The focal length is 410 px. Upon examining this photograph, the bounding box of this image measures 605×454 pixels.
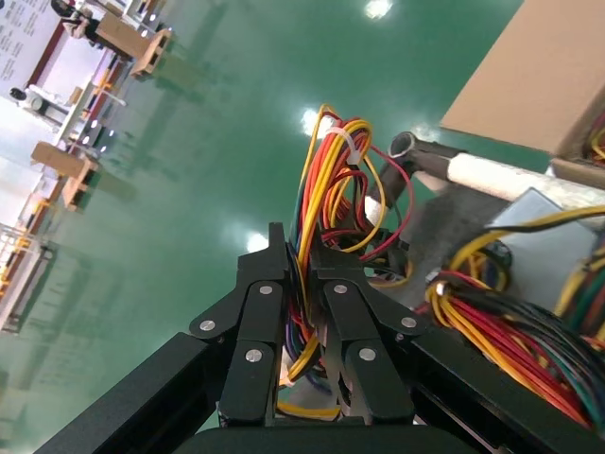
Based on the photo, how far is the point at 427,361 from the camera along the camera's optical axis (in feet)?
0.328

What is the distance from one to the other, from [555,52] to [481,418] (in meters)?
0.405

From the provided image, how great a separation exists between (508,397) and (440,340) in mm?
21

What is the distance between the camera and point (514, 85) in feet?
1.334

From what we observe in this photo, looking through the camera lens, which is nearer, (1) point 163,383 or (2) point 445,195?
(1) point 163,383

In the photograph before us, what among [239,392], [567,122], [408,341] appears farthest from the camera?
[567,122]

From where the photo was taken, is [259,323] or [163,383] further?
[259,323]

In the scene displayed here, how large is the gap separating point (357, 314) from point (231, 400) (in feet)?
0.144

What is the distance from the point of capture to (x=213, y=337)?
10.0 centimetres

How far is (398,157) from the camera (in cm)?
44.0

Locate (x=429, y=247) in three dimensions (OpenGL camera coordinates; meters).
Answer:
(0.136, -0.022, -0.457)

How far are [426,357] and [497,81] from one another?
0.402 m

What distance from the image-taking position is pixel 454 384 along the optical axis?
0.307ft

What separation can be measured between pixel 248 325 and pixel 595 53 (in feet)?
1.309

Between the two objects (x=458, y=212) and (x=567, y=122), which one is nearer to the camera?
(x=567, y=122)

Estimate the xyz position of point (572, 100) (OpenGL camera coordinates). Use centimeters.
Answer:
(22.1, 10.4, -35.8)

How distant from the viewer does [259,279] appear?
129 millimetres

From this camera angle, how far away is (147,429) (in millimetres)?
81

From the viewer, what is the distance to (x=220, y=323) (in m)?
0.106

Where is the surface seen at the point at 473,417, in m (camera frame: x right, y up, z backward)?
(0.036, -0.041, -0.091)

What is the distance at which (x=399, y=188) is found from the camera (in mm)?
444

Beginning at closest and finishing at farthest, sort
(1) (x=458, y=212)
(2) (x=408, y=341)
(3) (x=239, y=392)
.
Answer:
(3) (x=239, y=392), (2) (x=408, y=341), (1) (x=458, y=212)

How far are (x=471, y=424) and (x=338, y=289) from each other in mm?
48
